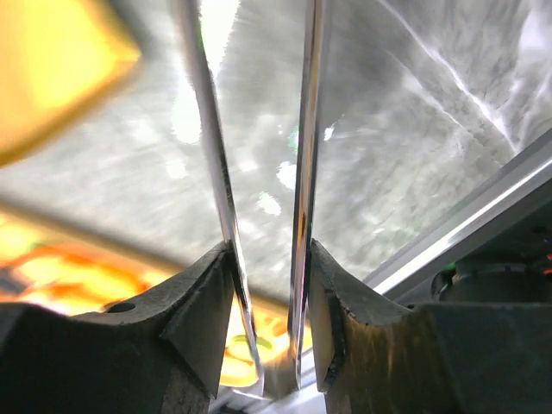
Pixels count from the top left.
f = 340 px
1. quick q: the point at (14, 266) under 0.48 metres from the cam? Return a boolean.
True
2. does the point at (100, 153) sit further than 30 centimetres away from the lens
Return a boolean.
False
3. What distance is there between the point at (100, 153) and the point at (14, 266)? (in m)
Around 0.175 metres, point to point.
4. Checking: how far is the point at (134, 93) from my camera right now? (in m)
Roughly 0.160 metres.
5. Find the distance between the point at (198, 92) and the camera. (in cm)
It's 15.5 centimetres away.
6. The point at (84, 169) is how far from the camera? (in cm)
Roughly 20.1 centimetres from the viewpoint.
